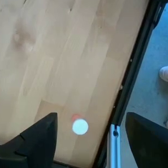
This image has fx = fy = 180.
<question>From where the camera stands, is the tiny white-capped pink bottle @ (80, 126) or the surface at (154, 53) closer?</question>
<answer>Going with the tiny white-capped pink bottle @ (80, 126).</answer>
<question>How far does the camera sit from the surface at (146, 1)? No need to be exact.</question>
<answer>Approximately 39 centimeters.</answer>
<question>Estimate the distance from the camera to the surface at (66, 19). No need to be exact.</question>
<answer>Maybe 36 centimeters.</answer>
<question>Quick one: the surface at (42, 139) or the surface at (91, 3), which is farther out from the camera?</question>
<answer>The surface at (91, 3), by depth.</answer>
